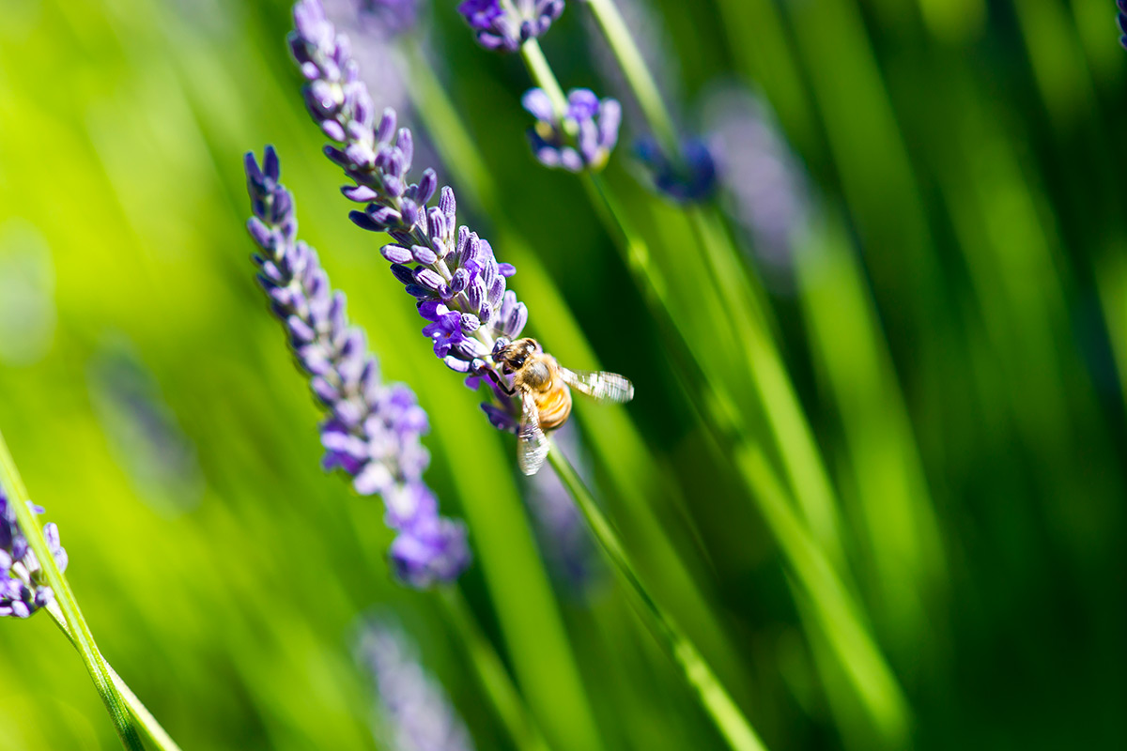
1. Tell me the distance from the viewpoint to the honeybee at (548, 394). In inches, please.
Depth: 4.9 inches.
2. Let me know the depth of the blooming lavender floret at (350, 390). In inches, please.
Looks like 4.1 inches.
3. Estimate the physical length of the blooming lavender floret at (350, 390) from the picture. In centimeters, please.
About 5.1 centimeters.
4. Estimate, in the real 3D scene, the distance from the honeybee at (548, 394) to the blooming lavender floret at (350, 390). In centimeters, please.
Roughly 3.0 centimeters.
